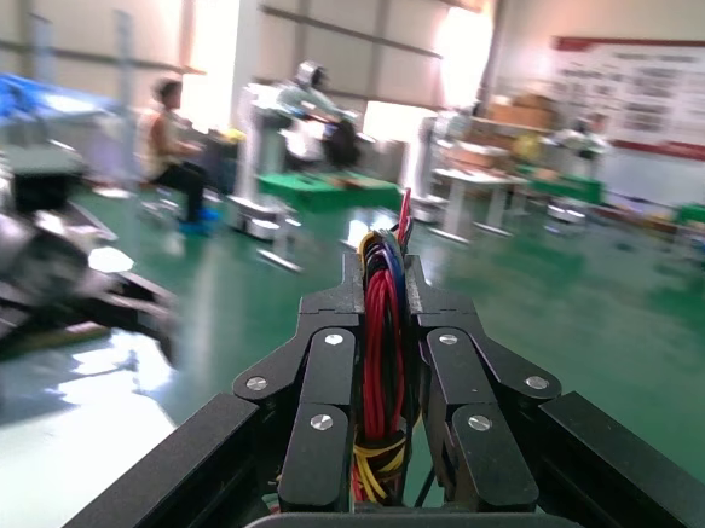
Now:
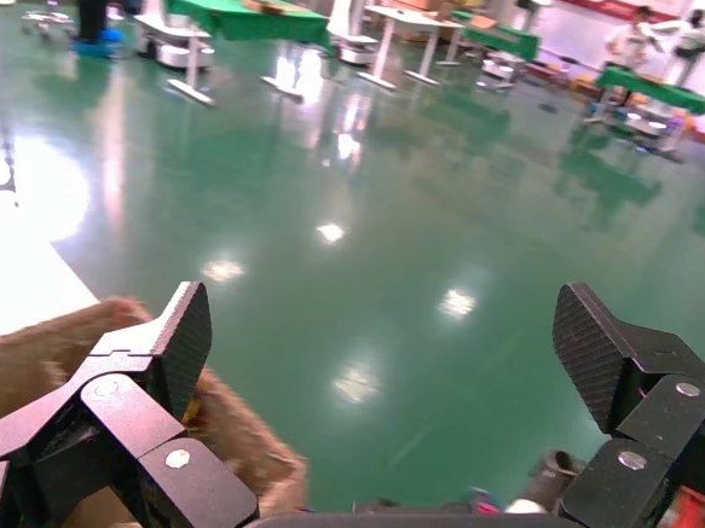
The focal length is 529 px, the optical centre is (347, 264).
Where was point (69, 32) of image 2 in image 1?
[178, 217]
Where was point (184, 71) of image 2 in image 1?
[272, 242]
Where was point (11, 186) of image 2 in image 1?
[131, 366]
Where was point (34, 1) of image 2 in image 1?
[146, 192]
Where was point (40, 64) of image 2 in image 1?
[150, 245]
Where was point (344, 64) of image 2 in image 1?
[416, 223]
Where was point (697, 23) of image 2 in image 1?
out of view
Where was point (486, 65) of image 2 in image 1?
[555, 212]
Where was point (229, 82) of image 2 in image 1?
[311, 248]
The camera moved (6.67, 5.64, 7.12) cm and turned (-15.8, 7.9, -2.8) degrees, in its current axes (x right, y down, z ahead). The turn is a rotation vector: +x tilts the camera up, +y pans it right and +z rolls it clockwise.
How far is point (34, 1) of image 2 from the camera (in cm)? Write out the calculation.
Match in image 1: (146, 192)
Lens distortion: small
Corrected for the turn = (146, 192) rotated by (15.8, -7.9, 2.8) degrees = (43, 8)
Disparity in x = 43 − 34 = 9 px, too small to triangulate
Depth by eye ≈ 512.7 cm
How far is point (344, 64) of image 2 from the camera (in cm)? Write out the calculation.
Match in image 1: (416, 223)
Lens distortion: small
Corrected for the turn = (416, 223) rotated by (15.8, -7.9, 2.8) degrees = (350, 72)
Disparity in y = 72 − 64 = 8 px, too small to triangulate
Depth by eye ≈ 551.0 cm
